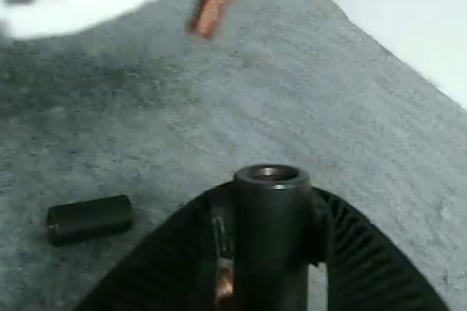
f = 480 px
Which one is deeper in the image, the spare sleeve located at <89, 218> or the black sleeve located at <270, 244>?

the spare sleeve

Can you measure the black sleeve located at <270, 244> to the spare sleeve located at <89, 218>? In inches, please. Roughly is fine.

About 5 in, straight-line.

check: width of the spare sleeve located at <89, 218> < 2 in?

Yes

